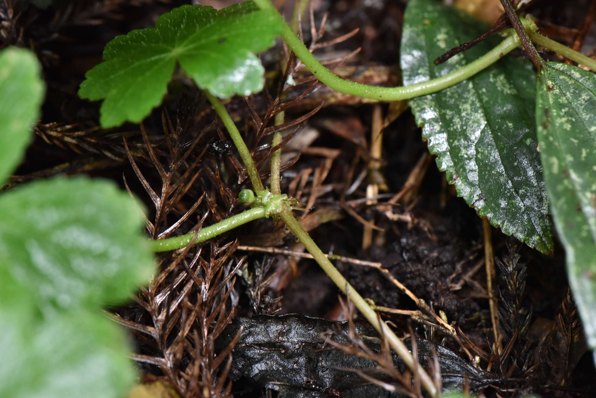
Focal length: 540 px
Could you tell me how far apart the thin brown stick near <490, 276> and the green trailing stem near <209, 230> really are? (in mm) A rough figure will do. 55 millimetres
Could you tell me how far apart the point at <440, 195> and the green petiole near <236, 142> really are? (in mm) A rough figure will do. 49 millimetres
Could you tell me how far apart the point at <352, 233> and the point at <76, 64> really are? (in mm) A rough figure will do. 74 millimetres
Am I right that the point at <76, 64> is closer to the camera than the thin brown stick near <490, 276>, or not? nope
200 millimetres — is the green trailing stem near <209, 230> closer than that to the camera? yep
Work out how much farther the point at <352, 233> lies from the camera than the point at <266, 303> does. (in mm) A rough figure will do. 22 millimetres
